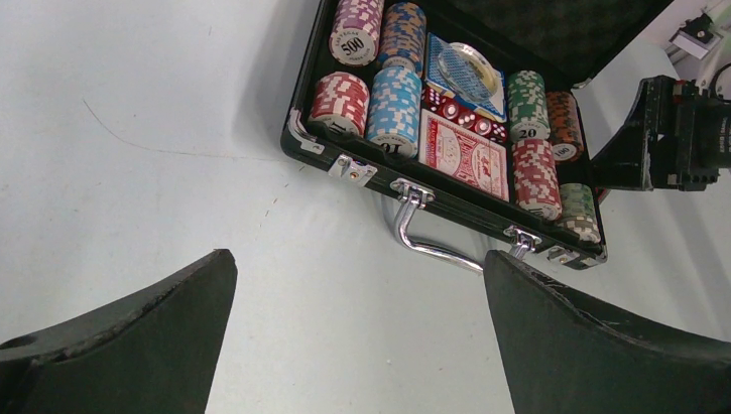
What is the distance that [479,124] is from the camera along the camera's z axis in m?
0.386

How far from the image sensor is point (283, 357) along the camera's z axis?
0.813 ft

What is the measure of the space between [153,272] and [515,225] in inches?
9.97

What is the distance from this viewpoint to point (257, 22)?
1.141 ft

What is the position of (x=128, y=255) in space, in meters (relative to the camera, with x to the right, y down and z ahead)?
(-0.128, 0.026, 0.232)

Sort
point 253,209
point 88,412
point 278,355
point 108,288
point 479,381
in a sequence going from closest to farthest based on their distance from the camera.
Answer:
point 88,412, point 108,288, point 278,355, point 253,209, point 479,381

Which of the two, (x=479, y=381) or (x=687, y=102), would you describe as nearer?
(x=479, y=381)

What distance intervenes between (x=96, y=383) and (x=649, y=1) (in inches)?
20.27

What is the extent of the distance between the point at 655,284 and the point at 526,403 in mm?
441

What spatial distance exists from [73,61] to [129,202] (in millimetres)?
100

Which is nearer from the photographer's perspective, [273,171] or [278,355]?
[278,355]

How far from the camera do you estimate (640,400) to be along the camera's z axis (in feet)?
0.215

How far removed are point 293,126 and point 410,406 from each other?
0.192 meters

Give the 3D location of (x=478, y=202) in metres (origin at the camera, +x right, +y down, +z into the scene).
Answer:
(0.086, -0.003, 0.329)

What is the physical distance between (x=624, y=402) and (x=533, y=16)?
440 mm

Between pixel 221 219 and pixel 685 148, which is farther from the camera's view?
pixel 685 148

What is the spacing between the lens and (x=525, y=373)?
11.2 centimetres

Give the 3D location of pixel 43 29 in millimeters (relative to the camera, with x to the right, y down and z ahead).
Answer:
(-197, -109, 262)

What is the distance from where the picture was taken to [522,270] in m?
0.117

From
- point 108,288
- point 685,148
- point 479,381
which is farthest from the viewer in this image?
point 685,148

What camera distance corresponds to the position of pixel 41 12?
267 millimetres

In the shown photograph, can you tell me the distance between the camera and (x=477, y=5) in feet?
1.386

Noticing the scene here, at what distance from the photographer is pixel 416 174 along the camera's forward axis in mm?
310
